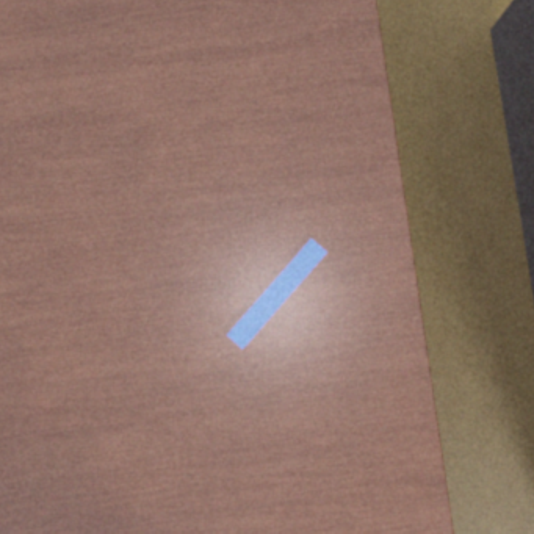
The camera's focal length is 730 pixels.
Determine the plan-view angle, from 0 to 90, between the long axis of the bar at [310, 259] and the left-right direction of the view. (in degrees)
49
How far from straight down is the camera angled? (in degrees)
3
